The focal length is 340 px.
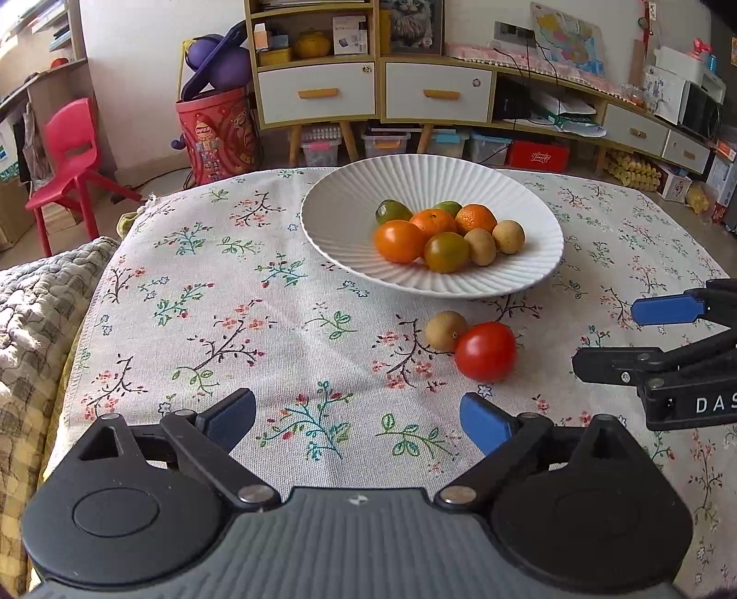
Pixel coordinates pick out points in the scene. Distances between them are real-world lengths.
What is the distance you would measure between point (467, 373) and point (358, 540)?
0.496 feet

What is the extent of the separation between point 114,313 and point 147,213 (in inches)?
6.09

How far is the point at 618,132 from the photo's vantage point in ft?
3.163

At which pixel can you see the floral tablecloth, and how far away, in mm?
(231, 323), 225 mm

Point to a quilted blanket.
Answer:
(32, 295)

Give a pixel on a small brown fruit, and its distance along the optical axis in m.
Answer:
(446, 330), 0.199 m

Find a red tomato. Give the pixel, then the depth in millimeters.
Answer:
(486, 351), 179 millimeters

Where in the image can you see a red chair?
(69,157)

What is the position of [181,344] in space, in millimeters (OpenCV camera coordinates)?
(-120, 20, 211)

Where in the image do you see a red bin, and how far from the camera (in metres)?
(217, 134), 0.943 metres

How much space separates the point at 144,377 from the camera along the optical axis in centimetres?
19.1

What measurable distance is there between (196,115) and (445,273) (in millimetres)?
1063

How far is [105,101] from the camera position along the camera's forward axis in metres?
0.939

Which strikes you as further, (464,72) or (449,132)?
(449,132)

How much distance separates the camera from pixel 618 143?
1.003 metres

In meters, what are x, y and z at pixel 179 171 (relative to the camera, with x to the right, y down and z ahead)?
(-0.755, -0.609, 1.217)

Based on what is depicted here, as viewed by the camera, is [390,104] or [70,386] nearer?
[70,386]

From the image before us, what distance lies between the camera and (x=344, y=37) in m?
0.865

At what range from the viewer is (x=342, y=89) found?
0.894m

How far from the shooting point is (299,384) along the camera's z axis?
0.191 m

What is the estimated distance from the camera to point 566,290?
0.808 ft

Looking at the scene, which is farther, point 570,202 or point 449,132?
point 449,132

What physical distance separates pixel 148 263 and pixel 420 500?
0.964 ft
